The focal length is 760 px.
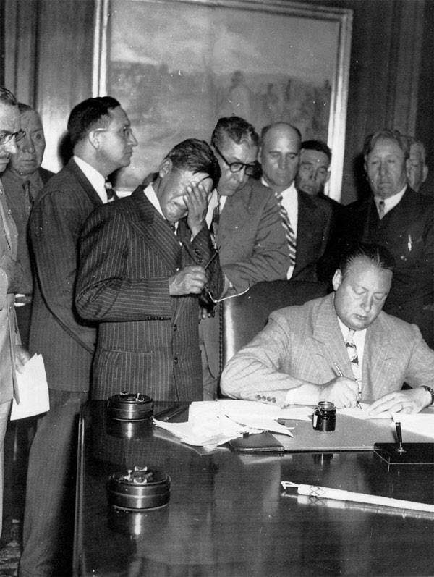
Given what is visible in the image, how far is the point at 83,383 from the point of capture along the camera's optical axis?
10.5 ft

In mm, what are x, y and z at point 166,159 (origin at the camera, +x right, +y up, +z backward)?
(-184, 464, -2752)

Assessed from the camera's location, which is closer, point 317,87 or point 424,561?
point 424,561

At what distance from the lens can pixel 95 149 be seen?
10.8 feet

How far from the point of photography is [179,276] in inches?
101

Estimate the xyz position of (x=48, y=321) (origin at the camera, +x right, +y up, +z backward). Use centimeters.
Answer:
(-70, -13, -316)

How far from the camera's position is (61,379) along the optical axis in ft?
10.4

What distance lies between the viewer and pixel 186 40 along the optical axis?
16.3ft

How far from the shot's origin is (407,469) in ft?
5.94

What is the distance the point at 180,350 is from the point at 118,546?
1.46 metres

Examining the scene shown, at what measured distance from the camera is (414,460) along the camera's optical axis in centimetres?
185

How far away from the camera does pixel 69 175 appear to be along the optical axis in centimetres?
319

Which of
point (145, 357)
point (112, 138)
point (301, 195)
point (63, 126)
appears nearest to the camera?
point (145, 357)

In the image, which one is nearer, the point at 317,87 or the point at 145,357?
the point at 145,357

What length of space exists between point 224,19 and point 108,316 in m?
3.09

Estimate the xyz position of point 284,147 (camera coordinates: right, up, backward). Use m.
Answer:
(0.35, 0.73, -3.94)

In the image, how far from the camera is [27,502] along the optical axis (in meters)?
2.95

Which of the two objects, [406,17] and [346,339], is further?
[406,17]

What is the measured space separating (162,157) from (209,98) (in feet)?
1.66

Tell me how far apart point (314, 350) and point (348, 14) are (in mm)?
3272

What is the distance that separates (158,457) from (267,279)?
1.62 metres

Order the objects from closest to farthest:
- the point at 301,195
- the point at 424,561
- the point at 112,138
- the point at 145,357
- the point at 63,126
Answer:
1. the point at 424,561
2. the point at 145,357
3. the point at 112,138
4. the point at 301,195
5. the point at 63,126

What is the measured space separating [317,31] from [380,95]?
630 millimetres
